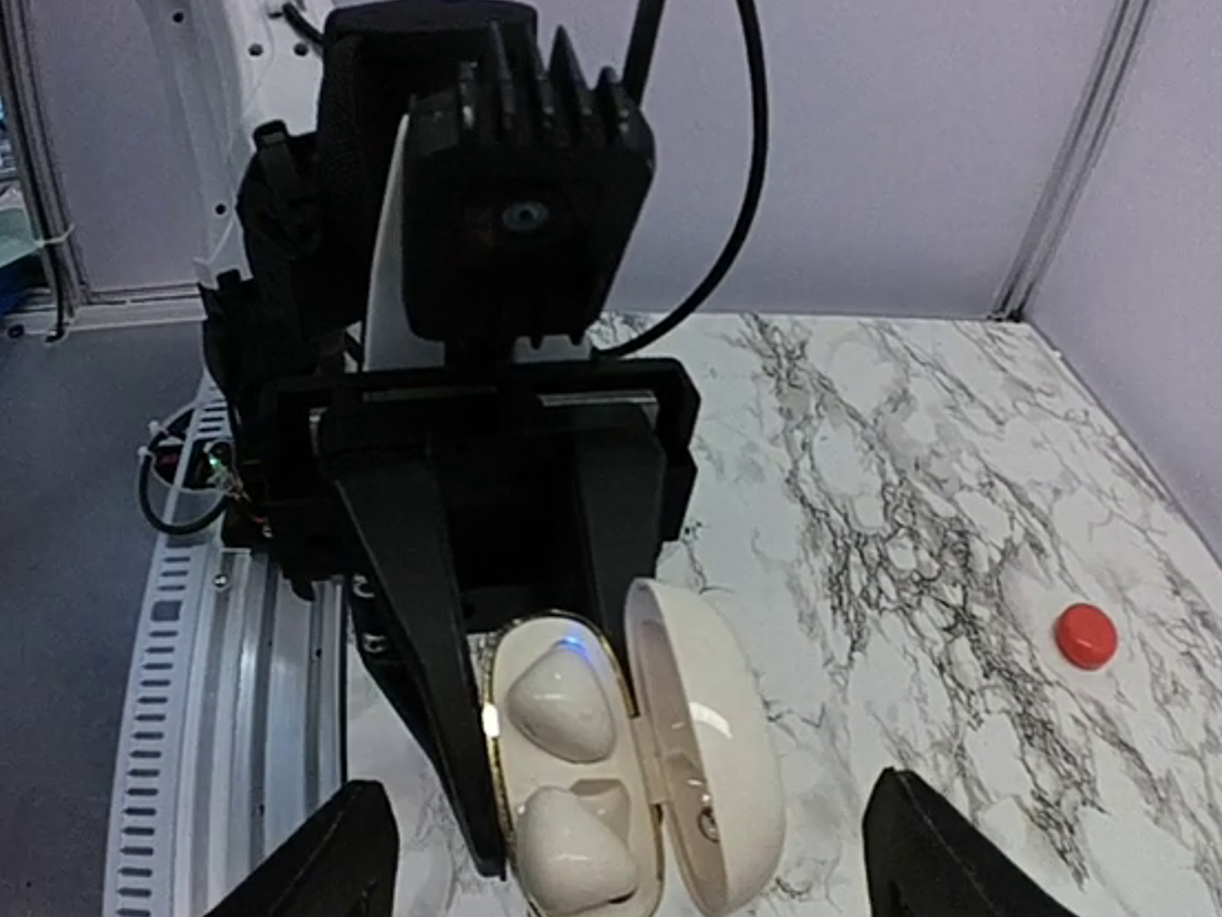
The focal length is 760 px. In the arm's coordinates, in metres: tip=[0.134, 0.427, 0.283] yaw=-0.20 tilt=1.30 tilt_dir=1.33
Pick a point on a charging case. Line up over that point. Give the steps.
Charging case: pixel (692, 763)
Where the gripper would land: (627, 839)
Offset right in the picture ≈ 0.008 m
Offset up in the picture ≈ 0.008 m
Picture right, in the arm's axes = (cos(yaw), sin(yaw)) = (cos(-0.20), sin(-0.20)) = (0.980, -0.199)
Picture up, in the arm's axes = (-sin(yaw), cos(yaw)) = (0.199, 0.980)
Move = offset right × picture right + offset up × picture up = 0.008 × (0.980, -0.199) + 0.008 × (0.199, 0.980) = (0.009, 0.006) m
Goal = tip + move = (0.134, 0.427) + (0.009, 0.006) = (0.143, 0.433) m
Length of the move = √(0.009² + 0.006²) = 0.011 m
Lined up before the move (within 0.02 m)? 0.011 < 0.02, so yes
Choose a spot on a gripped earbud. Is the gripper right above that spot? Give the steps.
Gripped earbud: pixel (560, 708)
Where the gripper would land: (627, 839)
Offset right in the picture ≈ -0.011 m
Offset up in the picture ≈ 0.017 m
Picture right, in the arm's axes = (cos(yaw), sin(yaw)) = (cos(-0.20), sin(-0.20)) = (0.980, -0.199)
Picture up, in the arm's axes = (-sin(yaw), cos(yaw)) = (0.199, 0.980)
Move = offset right × picture right + offset up × picture up = -0.011 × (0.980, -0.199) + 0.017 × (0.199, 0.980) = (-0.007, 0.019) m
Goal = tip + move = (0.134, 0.427) + (-0.007, 0.019) = (0.127, 0.446) m
Length of the move = √((-0.007)² + 0.019²) = 0.02025 m
Lined up (within 0.02 m)? 0.02025 ≥ 0.02, so no
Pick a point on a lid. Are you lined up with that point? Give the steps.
Lid: pixel (697, 690)
Where the gripper would land: (627, 839)
Offset right in the picture ≈ 0.007 m
Offset up in the picture ≈ 0.016 m
Picture right, in the arm's axes = (cos(yaw), sin(yaw)) = (cos(-0.20), sin(-0.20)) = (0.980, -0.199)
Picture up, in the arm's axes = (-sin(yaw), cos(yaw)) = (0.199, 0.980)
Move = offset right × picture right + offset up × picture up = 0.007 × (0.980, -0.199) + 0.016 × (0.199, 0.980) = (0.010, 0.014) m
Goal = tip + move = (0.134, 0.427) + (0.010, 0.014) = (0.144, 0.441) m
Length of the move = √(0.010² + 0.014²) = 0.017 m
Lined up (within 0.02 m)? 0.017 < 0.02, so yes
